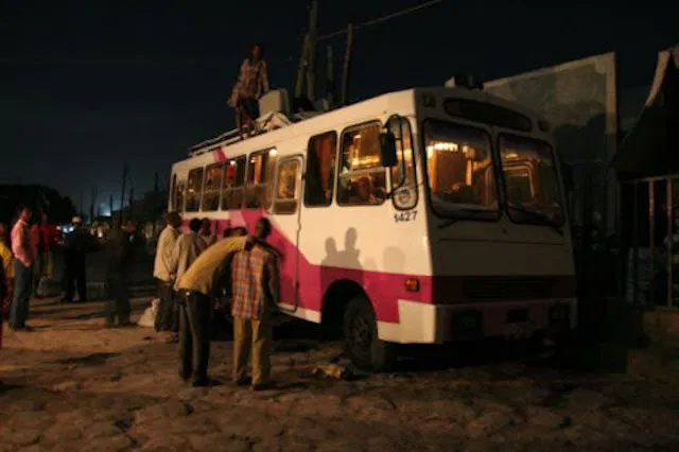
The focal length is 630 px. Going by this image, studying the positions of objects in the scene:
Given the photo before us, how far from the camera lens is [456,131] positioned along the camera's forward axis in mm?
6859

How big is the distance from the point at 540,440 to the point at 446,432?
2.44 ft

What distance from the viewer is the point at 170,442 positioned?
489 cm

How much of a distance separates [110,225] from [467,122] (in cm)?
647

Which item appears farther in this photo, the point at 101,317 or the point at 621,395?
the point at 101,317

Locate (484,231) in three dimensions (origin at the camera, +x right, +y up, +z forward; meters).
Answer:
(1.54, -0.06, 6.67)

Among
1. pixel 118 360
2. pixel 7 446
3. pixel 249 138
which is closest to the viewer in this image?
pixel 7 446

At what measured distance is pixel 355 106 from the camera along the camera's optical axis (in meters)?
7.38

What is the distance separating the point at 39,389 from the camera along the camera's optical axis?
6477 mm

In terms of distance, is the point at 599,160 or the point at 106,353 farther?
the point at 599,160

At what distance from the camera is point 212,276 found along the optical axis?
644 cm

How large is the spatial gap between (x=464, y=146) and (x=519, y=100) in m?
6.72

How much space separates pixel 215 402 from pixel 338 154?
10.5ft

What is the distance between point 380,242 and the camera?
22.2 feet

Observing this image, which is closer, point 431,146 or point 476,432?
point 476,432

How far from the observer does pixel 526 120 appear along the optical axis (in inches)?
298

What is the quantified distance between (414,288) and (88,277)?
17422mm

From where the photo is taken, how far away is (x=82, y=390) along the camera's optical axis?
647 cm

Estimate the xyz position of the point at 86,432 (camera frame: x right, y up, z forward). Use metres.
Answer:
(-2.06, -1.68, 5.12)

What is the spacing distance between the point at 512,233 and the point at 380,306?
1.67m

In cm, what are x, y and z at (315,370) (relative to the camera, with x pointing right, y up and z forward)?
(-27, -165, 717)

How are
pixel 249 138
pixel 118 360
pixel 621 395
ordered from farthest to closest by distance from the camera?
1. pixel 249 138
2. pixel 118 360
3. pixel 621 395

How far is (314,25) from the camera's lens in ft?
55.3
